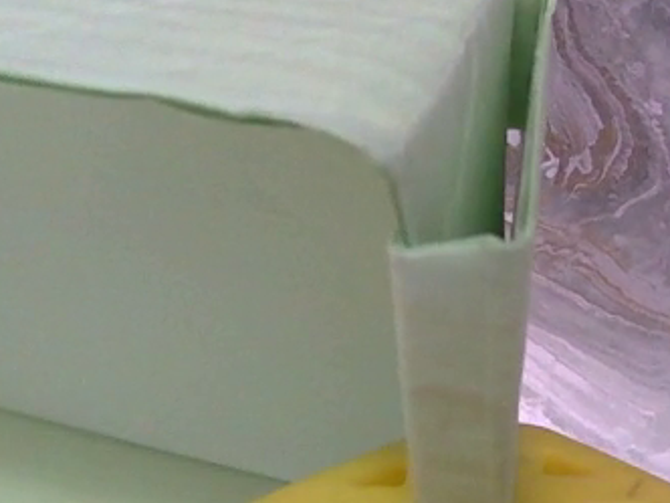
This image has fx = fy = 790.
Q1. Pixel (598, 336) is less than 20 centimeters from camera, true?
A1. Nope

Q2. If I'm looking through this camera, how far away is pixel (33, 455) (cm)?
A2. Approx. 16.6 centimeters

Q3. quick q: pixel (83, 390) farther from cam than pixel (620, 108)?
A3. Nope

